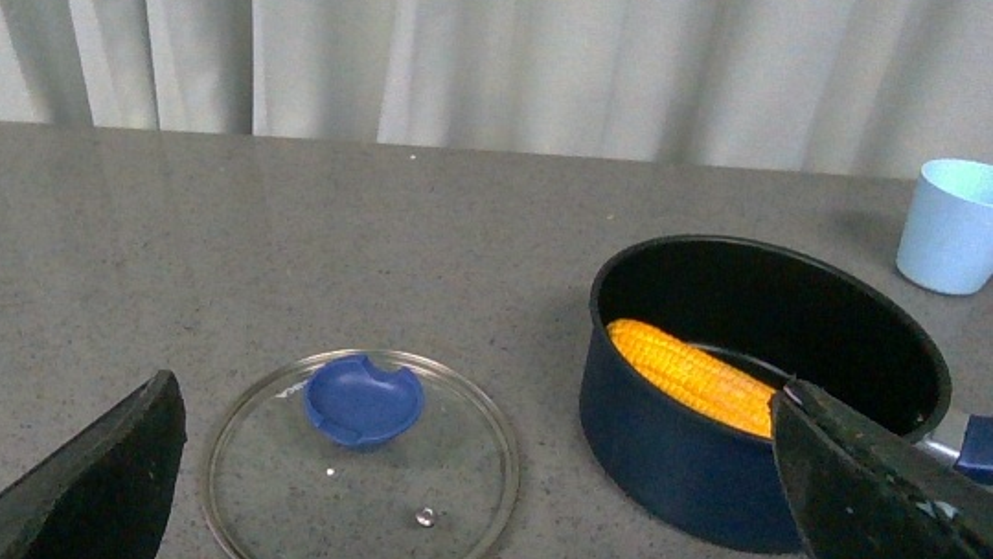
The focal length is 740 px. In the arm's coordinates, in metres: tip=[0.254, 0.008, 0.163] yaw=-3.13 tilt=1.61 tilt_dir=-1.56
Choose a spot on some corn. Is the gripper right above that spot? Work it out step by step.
Corn: at (690, 372)
Where the gripper would land: below the image
Gap right in the image ≈ 0.150 m
Gap up in the image ≈ 0.234 m
Image right, in the arm's axes = (cos(yaw), sin(yaw)) = (cos(-3.13), sin(-3.13)) = (-1.000, -0.012)
Image up, in the arm's axes = (-sin(yaw), cos(yaw)) = (0.012, -1.000)
Move = gap right × image right + gap up × image up = 0.150 × (-1.000, -0.012) + 0.234 × (0.012, -1.000) = (-0.147, -0.236) m
Target = tip + move = (0.254, 0.008) + (-0.147, -0.236) = (0.107, -0.228) m
Distance to move = √((-0.147)² + (-0.236)²) = 0.278 m
Lined up (within 0.02 m)? 0.278 ≥ 0.02, so no
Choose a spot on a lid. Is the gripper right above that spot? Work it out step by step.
Lid: at (363, 475)
Where the gripper would land: below the image
Gap right in the image ≈ -0.023 m
Gap up in the image ≈ 0.210 m
Image right, in the arm's axes = (cos(yaw), sin(yaw)) = (cos(-3.13), sin(-3.13)) = (-1.000, -0.012)
Image up, in the arm's axes = (-sin(yaw), cos(yaw)) = (0.012, -1.000)
Move = gap right × image right + gap up × image up = -0.023 × (-1.000, -0.012) + 0.210 × (0.012, -1.000) = (0.026, -0.210) m
Target = tip + move = (0.254, 0.008) + (0.026, -0.210) = (0.280, -0.202) m
Distance to move = √(0.026² + (-0.210)²) = 0.212 m
Lined up (within 0.02 m)? 0.212 ≥ 0.02, so no
